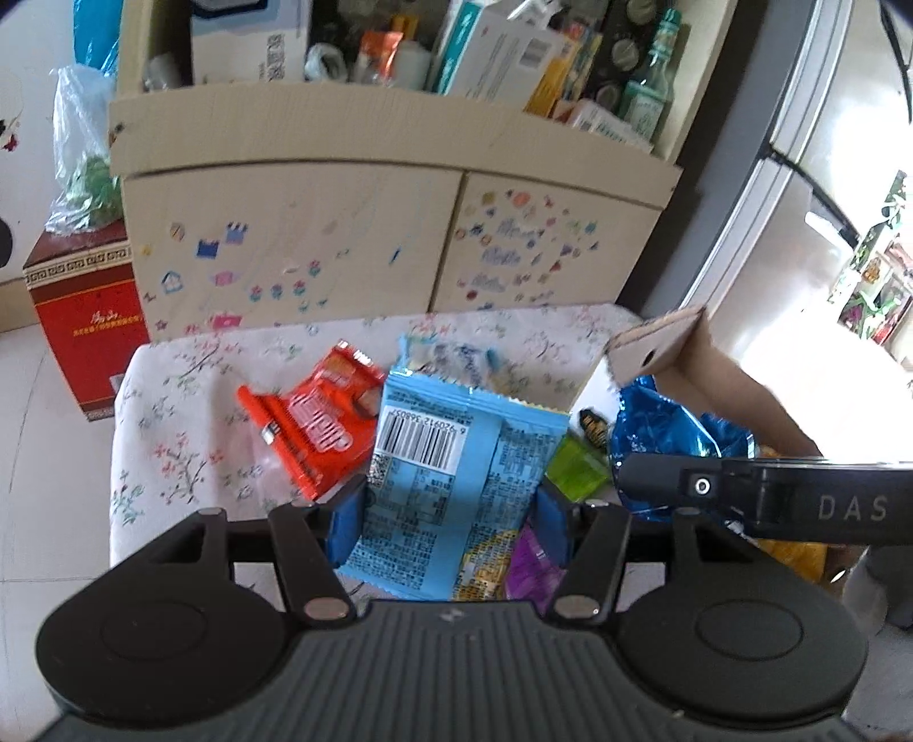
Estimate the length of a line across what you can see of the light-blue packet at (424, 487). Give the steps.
Physical size ~ 5.3 cm
Opposite edges: (369, 471), (524, 518)
Apparent size = sqrt((524 - 369)**2 + (518 - 471)**2) = 162 px
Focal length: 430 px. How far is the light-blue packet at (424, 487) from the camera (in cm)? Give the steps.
Distance from the camera = focal length * physical size / apparent size = 430 * 5.3 / 162 = 14.1 cm
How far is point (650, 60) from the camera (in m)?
0.329
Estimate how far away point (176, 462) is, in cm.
23.2
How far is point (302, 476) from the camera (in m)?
0.228
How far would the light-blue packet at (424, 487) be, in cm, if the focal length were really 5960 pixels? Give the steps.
Distance from the camera = focal length * physical size / apparent size = 5960 * 5.3 / 162 = 195.0 cm
